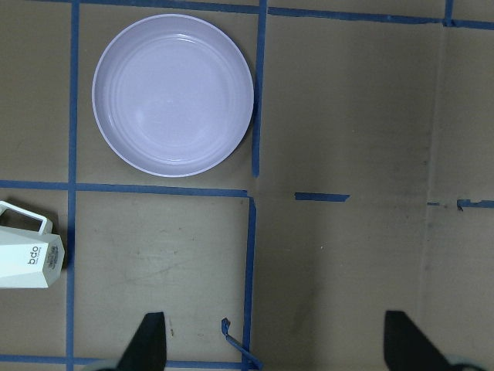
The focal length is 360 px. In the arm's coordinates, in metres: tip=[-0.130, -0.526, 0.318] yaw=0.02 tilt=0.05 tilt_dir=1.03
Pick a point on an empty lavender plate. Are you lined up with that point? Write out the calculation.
Empty lavender plate: pixel (174, 93)
Going straight down, the gripper lands at: (252, 214)
Offset right in the image ≈ -0.101 m
Offset up in the image ≈ 0.160 m
Image right, in the arm's axes = (cos(yaw), sin(yaw)) = (cos(0.02), sin(0.02)) = (1.000, 0.020)
Image up, in the arm's axes = (-sin(yaw), cos(yaw)) = (-0.020, 1.000)
Move = offset right · image right + offset up · image up = -0.101 · (1.000, 0.020) + 0.160 · (-0.020, 1.000) = (-0.104, 0.158) m
Target = tip + move = (-0.130, -0.526) + (-0.104, 0.158) = (-0.234, -0.368) m
Distance to move = √((-0.104)² + 0.158²) = 0.189 m
Lined up (within 0.02 m)? 0.189 ≥ 0.02, so no
